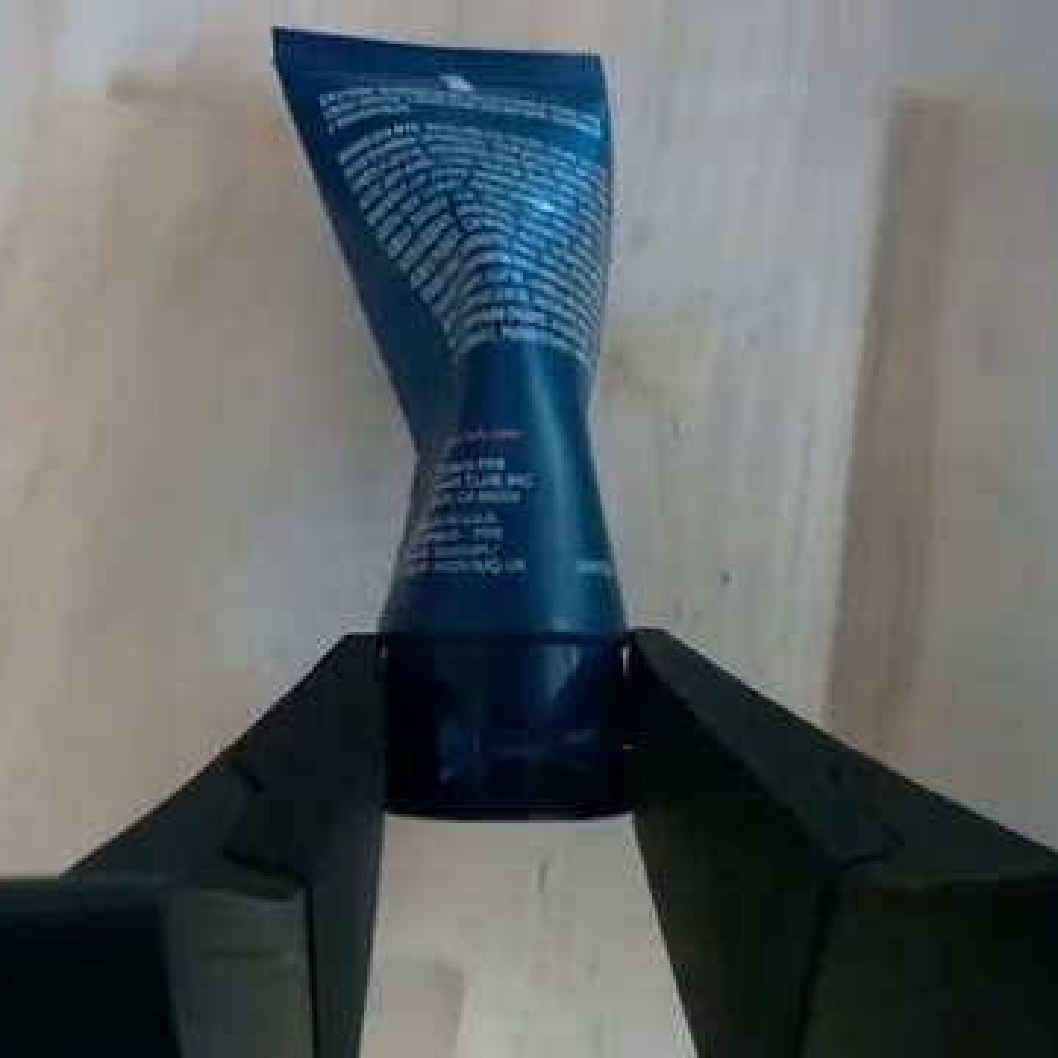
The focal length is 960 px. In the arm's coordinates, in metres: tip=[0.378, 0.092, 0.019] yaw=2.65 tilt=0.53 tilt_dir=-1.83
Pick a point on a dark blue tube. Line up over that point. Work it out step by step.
Dark blue tube: pixel (456, 133)
Spot straight below the gripper: (519, 686)
Offset right in the image ≈ -0.006 m
Offset up in the image ≈ 0.065 m
Image right, in the arm's axes = (cos(yaw), sin(yaw)) = (cos(2.65), sin(2.65)) = (-0.882, 0.472)
Image up, in the arm's axes = (-sin(yaw), cos(yaw)) = (-0.472, -0.882)
Move = offset right * image right + offset up * image up = -0.006 * (-0.882, 0.472) + 0.065 * (-0.472, -0.882) = (-0.025, -0.060) m
Target = tip + move = (0.378, 0.092) + (-0.025, -0.060) = (0.353, 0.032) m
Length of the move = sqrt((-0.025)^2 + (-0.060)^2) = 0.065 m
Lined up already (within 0.02 m)? 0.065 >= 0.02, so no
